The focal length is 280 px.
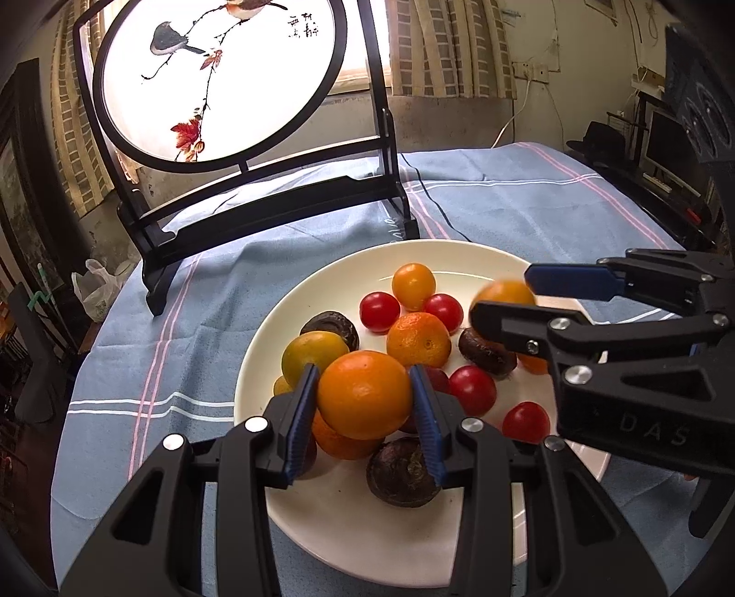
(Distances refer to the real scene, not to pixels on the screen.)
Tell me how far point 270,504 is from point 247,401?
0.232 ft

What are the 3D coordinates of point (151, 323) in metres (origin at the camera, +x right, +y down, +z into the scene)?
(-0.266, 0.026, 0.282)

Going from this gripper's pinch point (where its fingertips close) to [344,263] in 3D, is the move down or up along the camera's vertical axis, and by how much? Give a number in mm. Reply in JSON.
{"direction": "up", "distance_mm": 68}

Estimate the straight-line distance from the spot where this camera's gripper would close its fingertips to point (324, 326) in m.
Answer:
0.075

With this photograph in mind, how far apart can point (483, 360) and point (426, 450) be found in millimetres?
94

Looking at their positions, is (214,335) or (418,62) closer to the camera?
(214,335)

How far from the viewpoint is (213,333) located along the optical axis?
24.6 cm

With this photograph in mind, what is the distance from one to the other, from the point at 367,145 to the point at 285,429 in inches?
12.05

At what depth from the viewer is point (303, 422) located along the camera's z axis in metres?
0.088

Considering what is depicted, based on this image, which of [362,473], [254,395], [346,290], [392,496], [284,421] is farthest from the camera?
[346,290]

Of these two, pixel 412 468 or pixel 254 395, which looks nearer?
pixel 412 468

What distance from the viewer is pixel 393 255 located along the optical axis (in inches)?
9.79

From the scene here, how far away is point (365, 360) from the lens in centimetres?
10.6

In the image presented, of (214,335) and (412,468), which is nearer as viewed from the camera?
(412,468)

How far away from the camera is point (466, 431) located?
0.074 metres

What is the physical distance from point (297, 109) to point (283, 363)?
26.7 cm

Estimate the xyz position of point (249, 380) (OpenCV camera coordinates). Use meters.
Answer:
(-0.077, 0.053, 0.174)

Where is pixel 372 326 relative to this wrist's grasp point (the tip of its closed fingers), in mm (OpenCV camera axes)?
(7, -16, 79)

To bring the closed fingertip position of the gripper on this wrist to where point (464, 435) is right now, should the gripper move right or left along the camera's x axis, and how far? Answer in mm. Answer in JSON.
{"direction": "right", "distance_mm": 30}

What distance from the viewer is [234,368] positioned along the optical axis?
222 mm

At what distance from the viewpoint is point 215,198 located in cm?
49.8

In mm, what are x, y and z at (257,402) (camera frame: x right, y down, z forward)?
(-70, 66, 169)

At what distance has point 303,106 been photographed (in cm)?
25.2

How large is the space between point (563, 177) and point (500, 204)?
0.204 m

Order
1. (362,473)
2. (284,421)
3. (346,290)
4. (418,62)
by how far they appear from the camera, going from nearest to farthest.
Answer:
(284,421) < (362,473) < (346,290) < (418,62)

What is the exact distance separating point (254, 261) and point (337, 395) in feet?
0.871

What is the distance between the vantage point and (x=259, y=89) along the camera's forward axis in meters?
0.225
